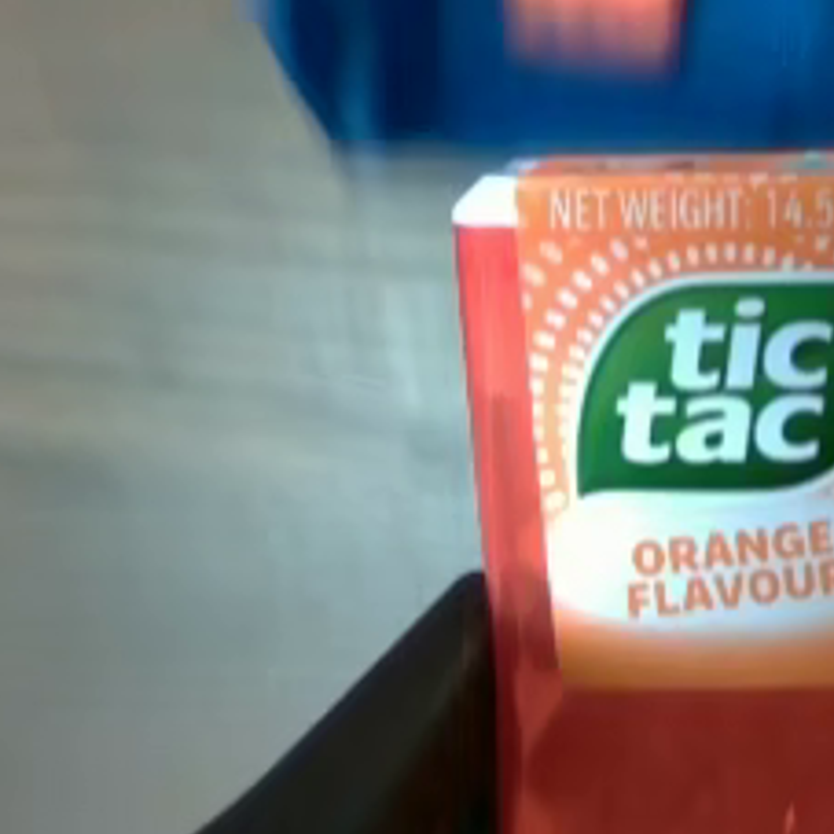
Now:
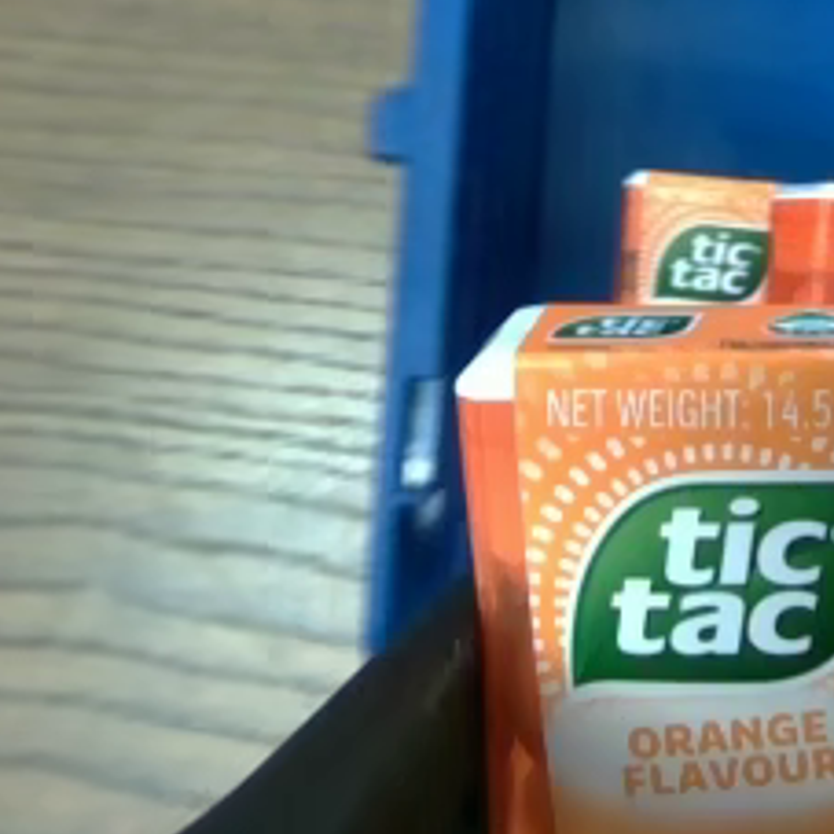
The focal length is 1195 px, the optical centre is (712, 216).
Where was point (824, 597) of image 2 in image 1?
moved
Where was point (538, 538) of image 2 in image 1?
moved
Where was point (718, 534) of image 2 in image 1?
moved
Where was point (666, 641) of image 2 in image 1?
moved
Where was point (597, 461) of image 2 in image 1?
moved
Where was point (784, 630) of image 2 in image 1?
moved
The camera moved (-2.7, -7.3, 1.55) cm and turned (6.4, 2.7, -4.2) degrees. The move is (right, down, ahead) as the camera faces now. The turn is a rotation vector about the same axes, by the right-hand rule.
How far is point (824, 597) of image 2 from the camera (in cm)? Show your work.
In image 1: it moved, so can't triangulate
Depth by eye ≈ 7.8 cm
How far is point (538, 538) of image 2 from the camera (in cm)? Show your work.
In image 1: it moved, so can't triangulate
Depth by eye ≈ 7.8 cm
